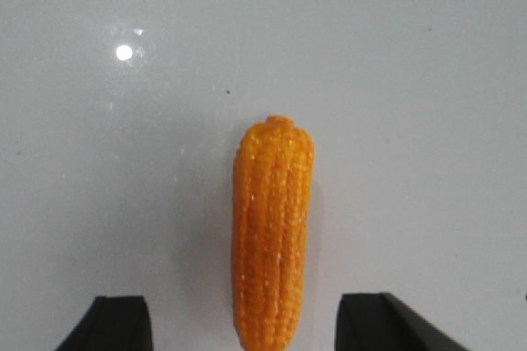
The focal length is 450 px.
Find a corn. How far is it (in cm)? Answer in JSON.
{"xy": [273, 163], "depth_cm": 24.4}
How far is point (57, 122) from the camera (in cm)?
29.2
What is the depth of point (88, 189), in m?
0.284
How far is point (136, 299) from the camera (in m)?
0.109
